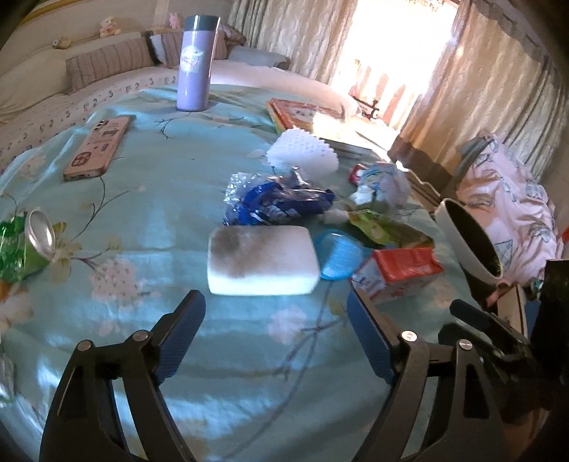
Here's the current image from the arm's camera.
Along the viewing direction, how far away is the spot at pixel 430,97? Answer in meters. A rough figure will do. Answer in JSON.
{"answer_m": 1.17}
Quick check: how far is the spot at pixel 391,115 from the spot at pixel 391,252? Answer in meters. A rough figure will do. Answer in JSON.
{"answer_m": 3.45}
What's the distance from my viewpoint to the spot at pixel 331,75? Answer in meters. A rough figure will do. Answer in JSON.
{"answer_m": 1.62}
Answer this for the image: the spot at pixel 117,277 closer to the camera than the spot at pixel 391,252? Answer in JSON.
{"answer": true}
How far into the scene is the spot at pixel 234,192, counting from the camera? Answer in meters. A rough figure will do. Answer in JSON.
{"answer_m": 0.18}
Distance of the spot at pixel 391,115 from the lens? Answer in meters. A rough figure will do. Answer in JSON.
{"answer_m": 2.60}
Determine the distance from the spot at pixel 152,237 to the spot at pixel 234,192. Answer in meters. A rough figure will do. Answer in JSON.
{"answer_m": 0.08}
Does the spot at pixel 152,237 fall at a range of less than 0.4 m from the camera? Answer in JSON.
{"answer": true}
